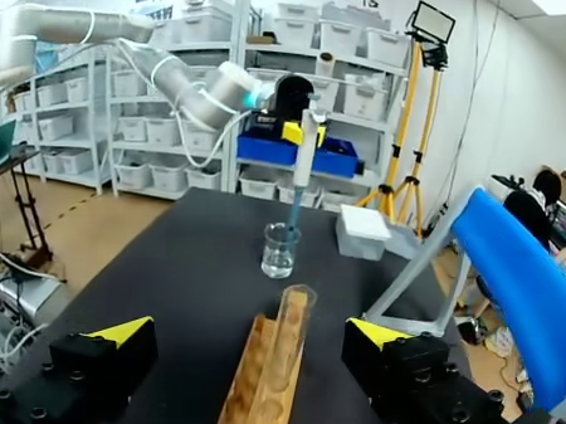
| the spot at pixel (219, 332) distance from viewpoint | 1 ft |
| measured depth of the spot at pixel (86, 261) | 5 ft |
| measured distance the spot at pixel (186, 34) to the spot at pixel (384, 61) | 5 ft |
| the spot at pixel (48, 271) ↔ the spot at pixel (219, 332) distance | 6 ft |
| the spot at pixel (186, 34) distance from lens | 5 ft |
